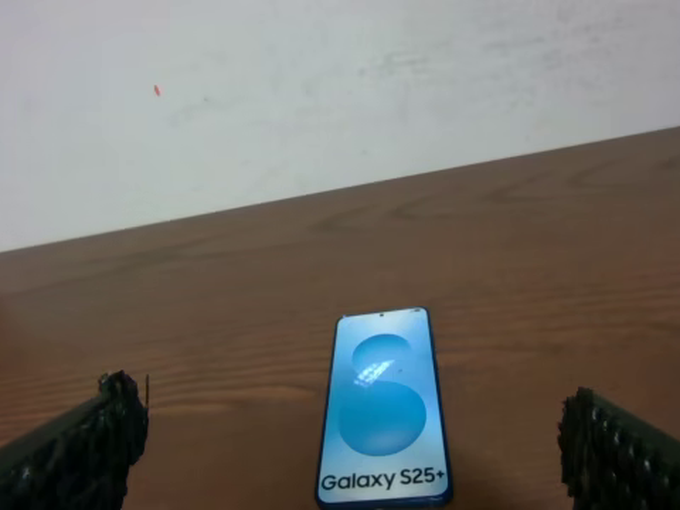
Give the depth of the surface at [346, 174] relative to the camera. 23.8 inches
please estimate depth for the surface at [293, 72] 21.3 inches
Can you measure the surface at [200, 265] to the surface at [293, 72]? 9.8 inches
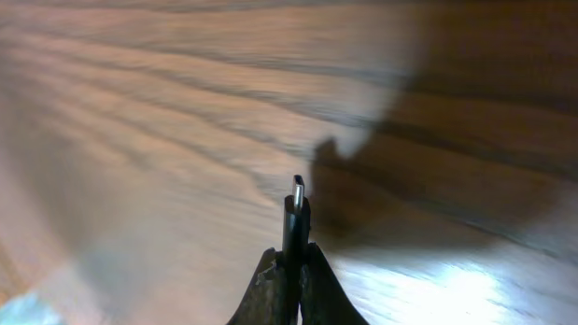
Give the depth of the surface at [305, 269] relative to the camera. 3.1 inches
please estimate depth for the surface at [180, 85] 4.0 inches
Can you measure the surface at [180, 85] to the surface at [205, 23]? 1.0 inches
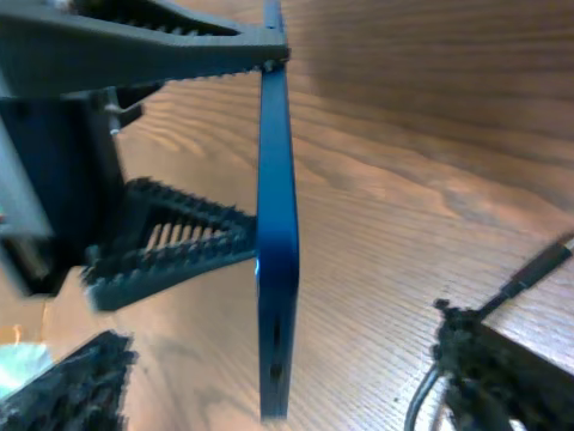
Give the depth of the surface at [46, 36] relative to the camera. 3.1 inches
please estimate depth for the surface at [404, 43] 9.0 inches
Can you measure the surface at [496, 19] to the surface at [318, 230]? 6.0 inches
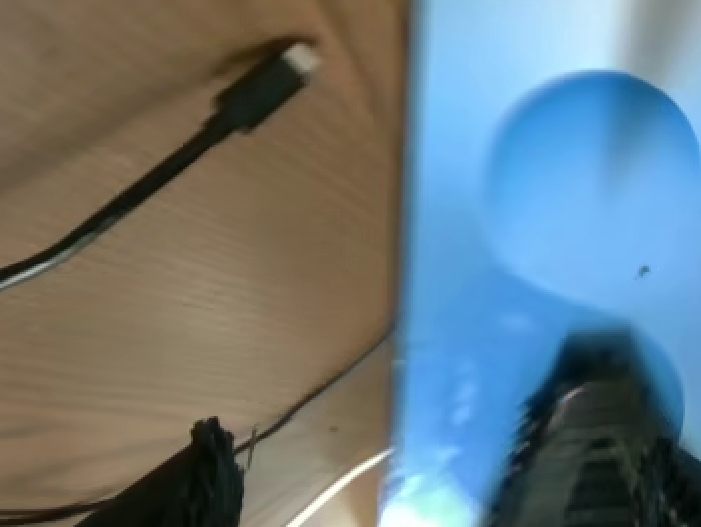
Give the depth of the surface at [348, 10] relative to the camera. 6.8 inches
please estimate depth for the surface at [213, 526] 3.8 inches
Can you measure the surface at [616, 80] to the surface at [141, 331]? 7.8 inches
